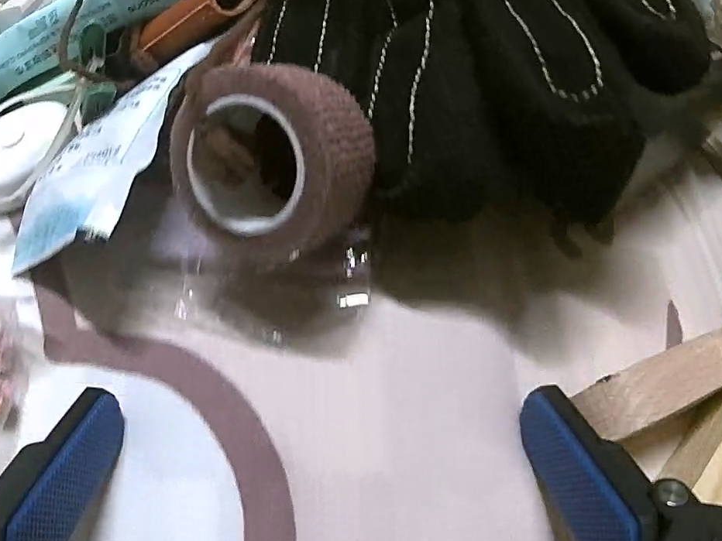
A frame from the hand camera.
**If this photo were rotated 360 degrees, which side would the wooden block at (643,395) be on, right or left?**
right

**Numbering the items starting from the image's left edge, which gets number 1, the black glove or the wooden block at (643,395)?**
the black glove

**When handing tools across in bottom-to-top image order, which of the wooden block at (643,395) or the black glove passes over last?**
the black glove

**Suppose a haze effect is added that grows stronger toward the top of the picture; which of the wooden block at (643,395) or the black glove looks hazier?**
the black glove

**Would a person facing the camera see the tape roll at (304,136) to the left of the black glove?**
no

